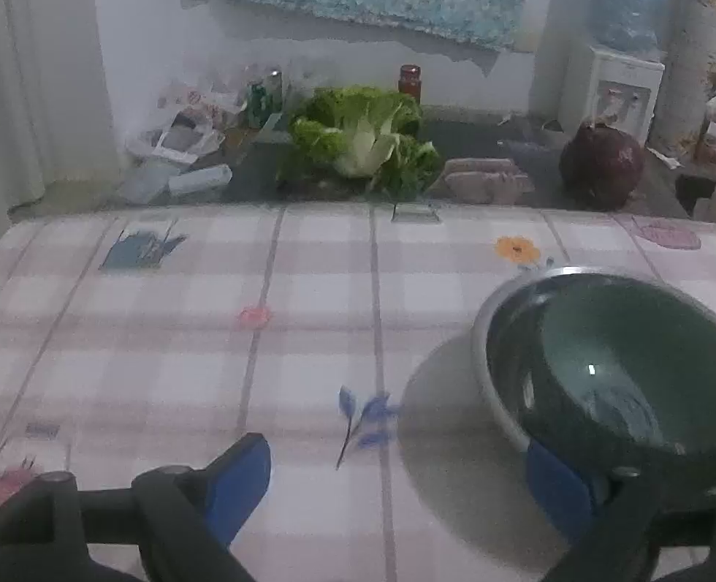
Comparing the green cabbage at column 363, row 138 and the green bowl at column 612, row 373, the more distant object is the green cabbage.
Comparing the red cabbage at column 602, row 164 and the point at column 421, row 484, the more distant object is the red cabbage at column 602, row 164.
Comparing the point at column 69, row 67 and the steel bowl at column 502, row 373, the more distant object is the point at column 69, row 67.
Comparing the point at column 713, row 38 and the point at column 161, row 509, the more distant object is the point at column 713, row 38.
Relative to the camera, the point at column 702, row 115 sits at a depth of 1668mm.
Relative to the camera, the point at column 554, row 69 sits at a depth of 1822mm.
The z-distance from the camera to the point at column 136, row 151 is 1591mm.
